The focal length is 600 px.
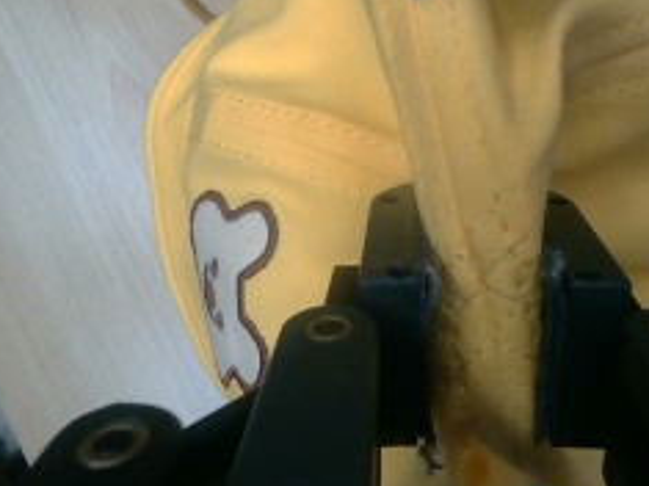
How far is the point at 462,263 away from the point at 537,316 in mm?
13

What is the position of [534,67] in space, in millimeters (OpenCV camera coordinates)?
(31, -26, 83)

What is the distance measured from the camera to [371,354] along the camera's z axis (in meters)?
0.068

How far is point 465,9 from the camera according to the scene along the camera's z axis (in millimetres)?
77

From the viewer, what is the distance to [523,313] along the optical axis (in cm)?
8.3

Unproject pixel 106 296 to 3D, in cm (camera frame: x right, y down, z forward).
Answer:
(-11.1, 2.7, 32.9)

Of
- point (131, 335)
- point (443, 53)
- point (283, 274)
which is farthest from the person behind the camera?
point (131, 335)

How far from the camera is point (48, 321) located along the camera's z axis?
1.091 feet

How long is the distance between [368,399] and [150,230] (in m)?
0.284

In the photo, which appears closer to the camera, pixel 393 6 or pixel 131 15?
pixel 393 6

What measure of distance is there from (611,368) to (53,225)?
0.315m

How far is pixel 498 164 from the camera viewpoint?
8.0cm

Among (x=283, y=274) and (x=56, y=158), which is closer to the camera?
(x=283, y=274)

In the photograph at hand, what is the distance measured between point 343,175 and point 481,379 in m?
0.050

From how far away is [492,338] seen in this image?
84mm

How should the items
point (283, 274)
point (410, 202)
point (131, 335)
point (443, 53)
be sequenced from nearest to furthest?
1. point (443, 53)
2. point (410, 202)
3. point (283, 274)
4. point (131, 335)

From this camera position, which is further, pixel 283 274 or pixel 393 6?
pixel 283 274

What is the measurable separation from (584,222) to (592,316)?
0.021 m

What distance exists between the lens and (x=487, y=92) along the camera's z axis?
3.09 inches

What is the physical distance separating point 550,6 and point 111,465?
0.085 metres

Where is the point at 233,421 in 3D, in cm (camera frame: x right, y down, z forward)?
(-1.0, 2.0, 7.2)

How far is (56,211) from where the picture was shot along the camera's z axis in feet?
1.100

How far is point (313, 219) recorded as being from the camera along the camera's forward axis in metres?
0.119
